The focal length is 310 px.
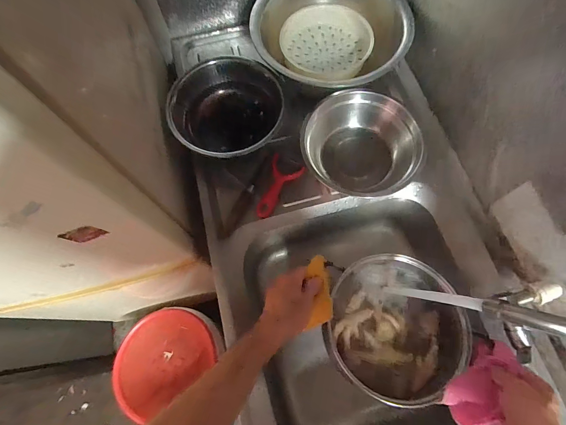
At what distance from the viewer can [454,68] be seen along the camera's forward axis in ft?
1.94

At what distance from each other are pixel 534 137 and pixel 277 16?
54.9cm

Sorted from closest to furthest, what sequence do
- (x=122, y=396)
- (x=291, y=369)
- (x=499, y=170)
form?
1. (x=499, y=170)
2. (x=291, y=369)
3. (x=122, y=396)

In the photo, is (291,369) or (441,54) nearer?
(441,54)

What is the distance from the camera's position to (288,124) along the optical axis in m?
0.70

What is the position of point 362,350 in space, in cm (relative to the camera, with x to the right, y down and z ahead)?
(13.3, 23.0, 51.2)

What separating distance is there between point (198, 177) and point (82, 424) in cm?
134.4

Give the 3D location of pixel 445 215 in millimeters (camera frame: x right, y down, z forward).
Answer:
(345, 6, 650)

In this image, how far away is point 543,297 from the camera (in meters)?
0.45

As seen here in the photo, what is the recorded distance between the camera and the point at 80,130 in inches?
18.87

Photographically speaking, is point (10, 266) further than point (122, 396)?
No

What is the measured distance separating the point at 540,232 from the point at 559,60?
25.3cm

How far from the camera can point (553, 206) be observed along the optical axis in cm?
45.5

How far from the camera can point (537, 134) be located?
0.46m

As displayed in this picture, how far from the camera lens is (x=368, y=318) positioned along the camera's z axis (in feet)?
1.76

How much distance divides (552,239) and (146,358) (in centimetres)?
111.7

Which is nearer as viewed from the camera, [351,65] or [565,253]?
[565,253]

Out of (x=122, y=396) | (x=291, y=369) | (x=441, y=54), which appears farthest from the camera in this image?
(x=122, y=396)

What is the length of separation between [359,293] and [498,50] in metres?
0.46

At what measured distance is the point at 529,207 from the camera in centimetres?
49.8

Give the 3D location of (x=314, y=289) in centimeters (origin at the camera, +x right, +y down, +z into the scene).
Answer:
(4.9, 11.8, 46.9)

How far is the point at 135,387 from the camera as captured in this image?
983 millimetres

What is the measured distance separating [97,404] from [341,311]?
1.36 m
